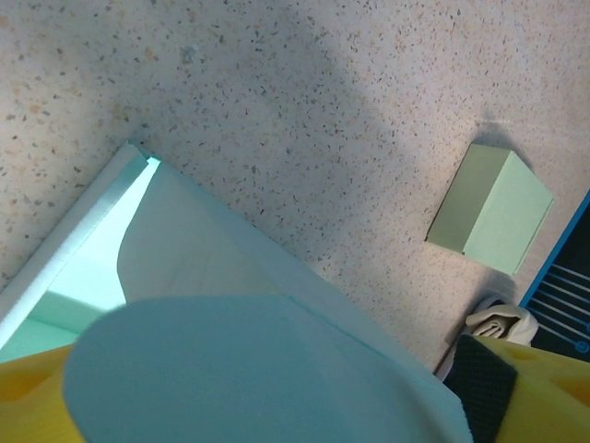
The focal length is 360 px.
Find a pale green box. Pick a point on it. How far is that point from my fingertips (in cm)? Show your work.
Where the fingertips would meet: at (299, 353), depth ≈ 9.3 cm
Pale green box: at (494, 208), depth ≈ 33.5 cm
Forward = object depth - fingertip depth = 33.5 - 9.3 = 24.2 cm
Right of the fingertips ≈ 18.6 cm
Down from the fingertips ≈ -4.6 cm
Straight-line distance = √(forward² + right² + down²) = √(24.2² + 18.6² + (-4.6)²) = 30.9 cm
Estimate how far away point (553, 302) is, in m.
0.630
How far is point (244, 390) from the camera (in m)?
0.067
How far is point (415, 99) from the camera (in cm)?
28.1
